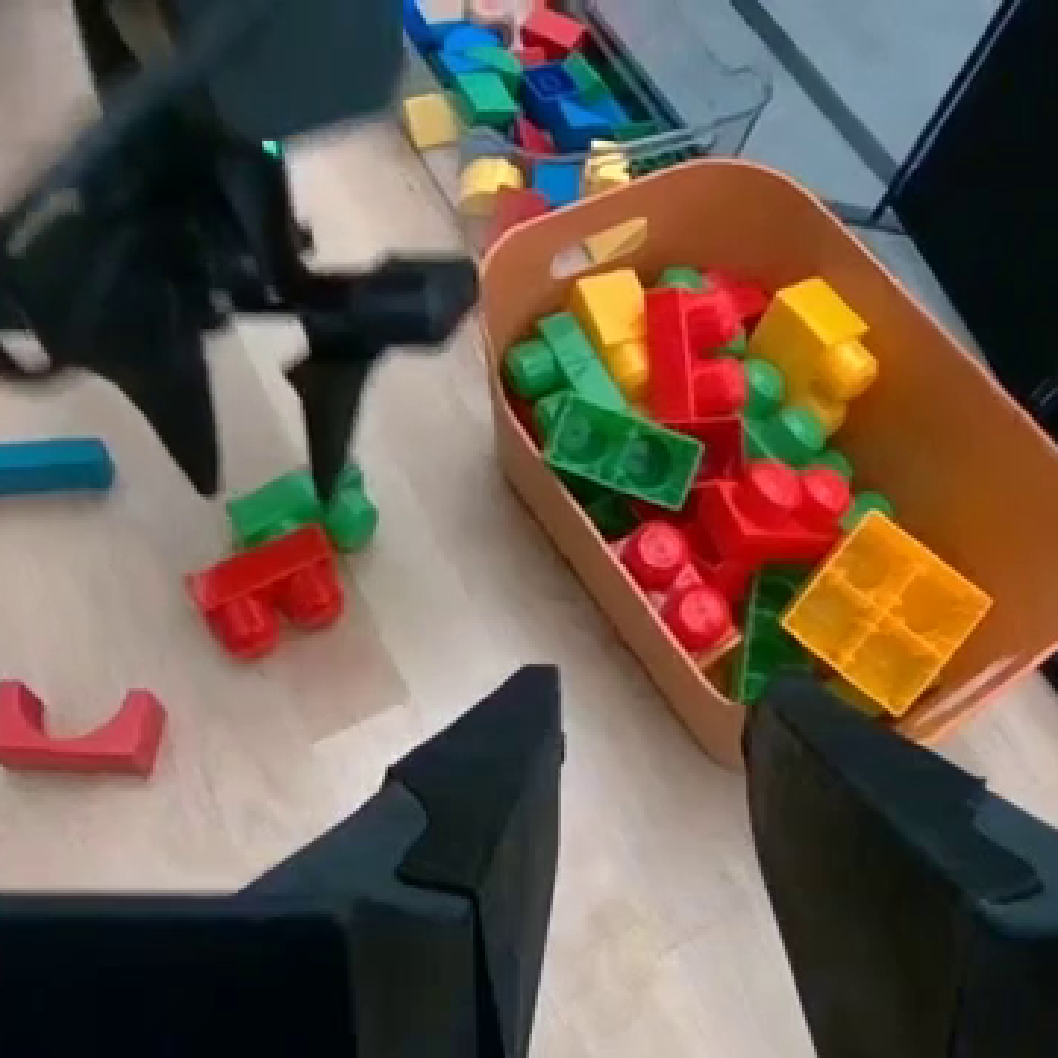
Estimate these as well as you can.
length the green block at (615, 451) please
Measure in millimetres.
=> 65 millimetres
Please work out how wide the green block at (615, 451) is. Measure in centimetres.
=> 3.1 centimetres
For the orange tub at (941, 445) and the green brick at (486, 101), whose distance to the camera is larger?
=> the green brick
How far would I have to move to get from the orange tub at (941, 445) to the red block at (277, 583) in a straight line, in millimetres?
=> 317 millimetres
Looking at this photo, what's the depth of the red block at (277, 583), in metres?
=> 0.427 metres
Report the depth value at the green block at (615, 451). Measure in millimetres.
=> 419 millimetres
